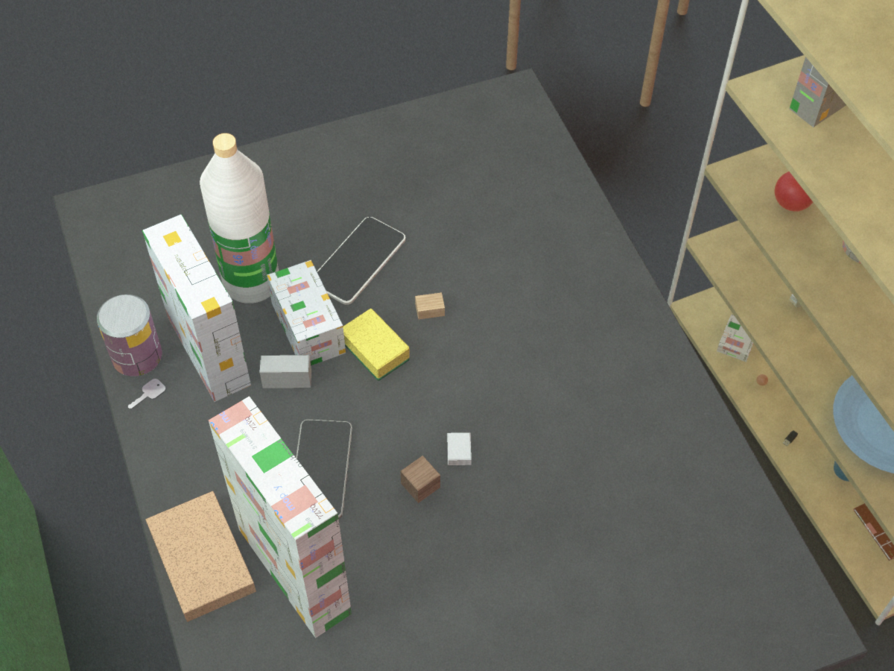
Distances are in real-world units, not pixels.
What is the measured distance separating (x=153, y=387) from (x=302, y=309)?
245 mm

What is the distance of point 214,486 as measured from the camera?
182.8cm

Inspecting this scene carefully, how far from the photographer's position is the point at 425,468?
70.94 inches

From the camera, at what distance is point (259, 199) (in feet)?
6.03

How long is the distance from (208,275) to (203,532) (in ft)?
1.13

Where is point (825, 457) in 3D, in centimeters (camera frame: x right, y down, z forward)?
(83.6, 26.9, 291.0)

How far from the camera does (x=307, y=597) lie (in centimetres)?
159.5

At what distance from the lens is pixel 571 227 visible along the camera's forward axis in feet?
6.86

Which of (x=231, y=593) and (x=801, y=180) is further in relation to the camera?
(x=801, y=180)

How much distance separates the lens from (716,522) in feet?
5.91

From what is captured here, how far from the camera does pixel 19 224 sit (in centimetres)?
328.5

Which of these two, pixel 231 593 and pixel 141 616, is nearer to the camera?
pixel 231 593

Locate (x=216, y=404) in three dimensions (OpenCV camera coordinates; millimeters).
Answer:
(-333, 99, 1902)

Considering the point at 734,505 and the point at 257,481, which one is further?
the point at 734,505

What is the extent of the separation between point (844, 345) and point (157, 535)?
1375 millimetres

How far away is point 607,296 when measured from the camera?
2.02 metres

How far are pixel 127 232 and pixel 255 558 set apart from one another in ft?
1.99
